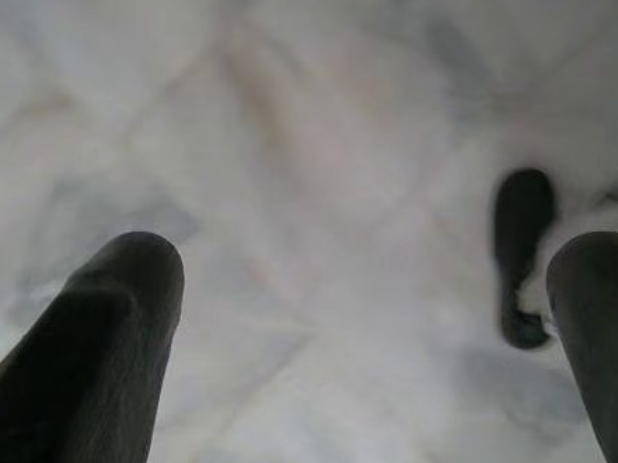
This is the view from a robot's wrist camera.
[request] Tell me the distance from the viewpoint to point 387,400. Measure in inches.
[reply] around 24.4 inches
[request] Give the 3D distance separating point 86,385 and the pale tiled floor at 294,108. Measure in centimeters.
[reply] around 56.6 centimeters
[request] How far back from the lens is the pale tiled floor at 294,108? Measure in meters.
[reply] around 0.609 meters
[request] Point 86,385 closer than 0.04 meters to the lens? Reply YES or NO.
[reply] NO
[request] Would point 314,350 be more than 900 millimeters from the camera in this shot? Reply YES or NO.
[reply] NO
